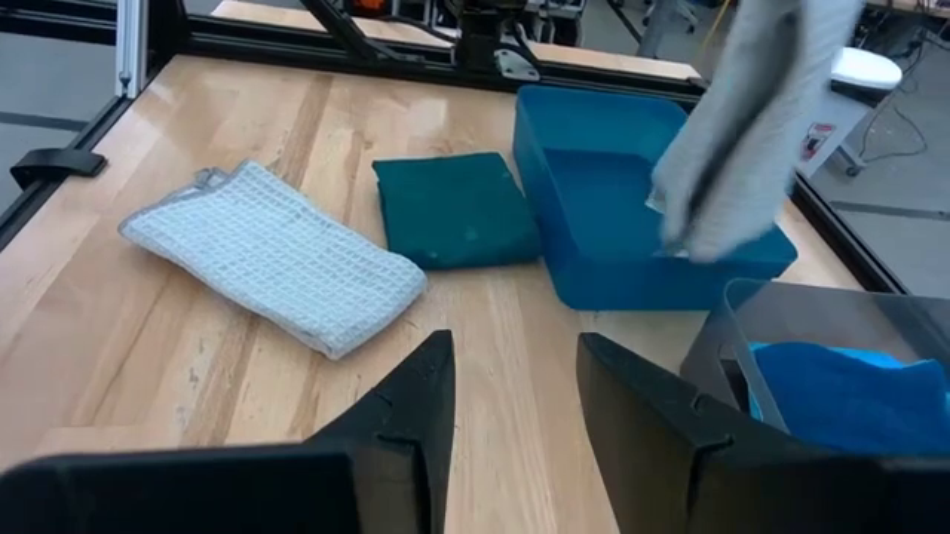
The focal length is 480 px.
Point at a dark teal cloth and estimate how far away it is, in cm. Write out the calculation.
Location: (456, 212)
Edge pixels: (384, 217), (528, 206)
Apparent size = sqrt((528 - 384)^2 + (217 - 206)^2) = 144 px
Real size: about 12.3 cm
Depth = focal length * real size / apparent size = 480 * 12.3 / 144 = 41.0 cm
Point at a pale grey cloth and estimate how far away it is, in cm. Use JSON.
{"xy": [235, 227], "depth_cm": 35.8}
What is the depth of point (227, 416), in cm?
28.2
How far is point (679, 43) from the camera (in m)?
3.23
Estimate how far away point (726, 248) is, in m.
0.30
